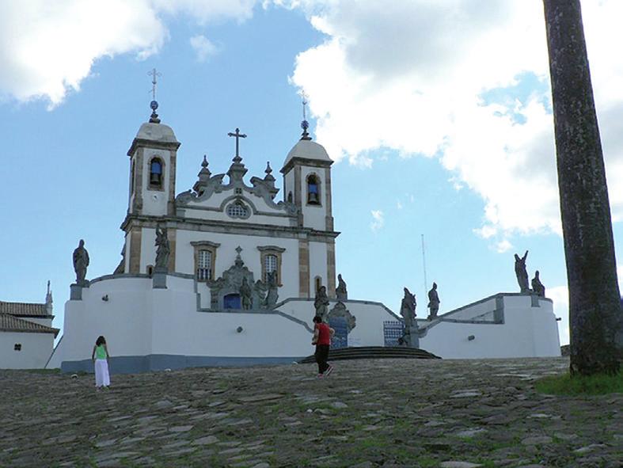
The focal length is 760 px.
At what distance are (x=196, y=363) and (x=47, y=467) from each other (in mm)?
18419

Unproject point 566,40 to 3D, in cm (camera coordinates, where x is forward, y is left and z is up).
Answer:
(1059, -353, 268)

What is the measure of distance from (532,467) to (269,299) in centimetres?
2931

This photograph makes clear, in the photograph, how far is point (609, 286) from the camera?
964cm

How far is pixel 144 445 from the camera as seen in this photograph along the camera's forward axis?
8883 mm

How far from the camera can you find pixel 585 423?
309 inches

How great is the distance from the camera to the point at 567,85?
10422 mm

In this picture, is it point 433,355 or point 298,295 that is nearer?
point 433,355

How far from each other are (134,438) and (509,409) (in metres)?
4.55

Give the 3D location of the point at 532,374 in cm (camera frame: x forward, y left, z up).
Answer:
(1225, -354, -226)

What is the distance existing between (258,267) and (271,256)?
3.41ft

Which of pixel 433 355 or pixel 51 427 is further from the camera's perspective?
pixel 433 355

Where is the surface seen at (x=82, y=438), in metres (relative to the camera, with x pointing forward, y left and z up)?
(9.98, 2.99, -2.67)

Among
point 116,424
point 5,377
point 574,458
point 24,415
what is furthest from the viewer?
point 5,377

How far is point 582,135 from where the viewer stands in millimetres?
10172

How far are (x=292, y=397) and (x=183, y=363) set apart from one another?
52.8 ft

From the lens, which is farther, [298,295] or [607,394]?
[298,295]

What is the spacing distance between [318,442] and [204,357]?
1930 centimetres

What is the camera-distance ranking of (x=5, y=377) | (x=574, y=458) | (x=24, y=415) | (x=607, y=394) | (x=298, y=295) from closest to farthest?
1. (x=574, y=458)
2. (x=607, y=394)
3. (x=24, y=415)
4. (x=5, y=377)
5. (x=298, y=295)

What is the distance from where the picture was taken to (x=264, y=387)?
1294 cm

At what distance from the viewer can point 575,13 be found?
35.0 feet

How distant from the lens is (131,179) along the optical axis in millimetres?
39844

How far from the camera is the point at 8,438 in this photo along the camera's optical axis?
1090 centimetres
